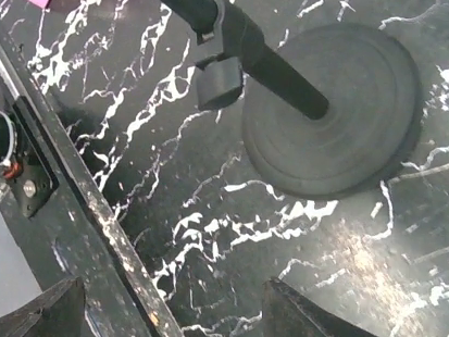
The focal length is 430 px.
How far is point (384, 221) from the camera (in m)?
0.28
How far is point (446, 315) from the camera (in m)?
0.27
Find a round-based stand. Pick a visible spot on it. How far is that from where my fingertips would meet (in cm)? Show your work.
Where the fingertips would meet: pixel (171, 287), depth ≈ 14.9 cm
Round-based stand: pixel (335, 155), depth ≈ 27.5 cm
Ahead = object depth - fingertip depth = 27.5 - 14.9 = 12.6 cm
Right of the fingertips ≈ 10.5 cm
Down from the fingertips ≈ -6.8 cm
Distance = sqrt(ahead^2 + right^2 + down^2) = sqrt(12.6^2 + 10.5^2 + (-6.8)^2) = 17.8 cm
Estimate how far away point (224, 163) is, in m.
0.35
